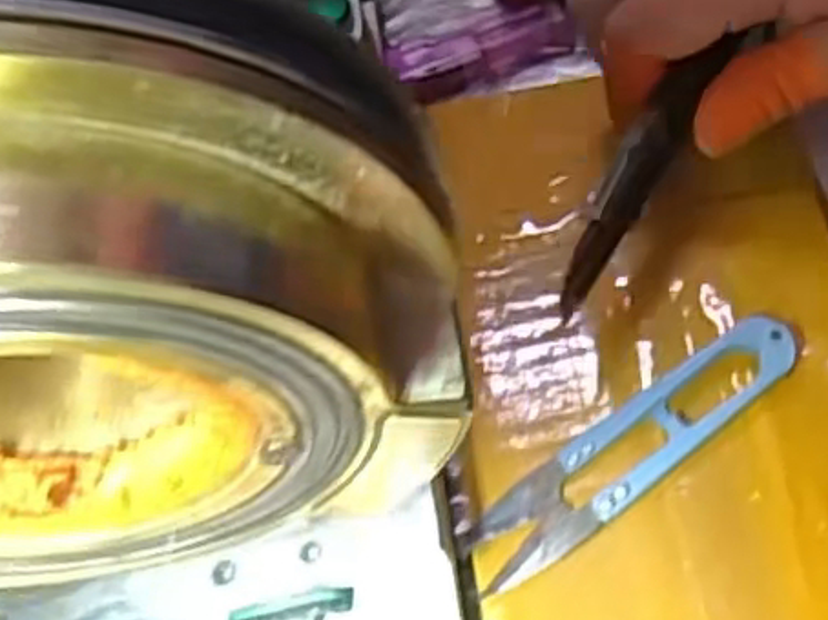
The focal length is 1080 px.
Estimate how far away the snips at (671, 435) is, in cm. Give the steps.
Opposite edges: (485, 589), (800, 348)
Real size: about 10.5 cm
Apparent size = sqrt((800 - 485)^2 + (589 - 348)^2) = 397 px
Distance from the camera = focal length * real size / apparent size = 1080 * 10.5 / 397 = 28.6 cm
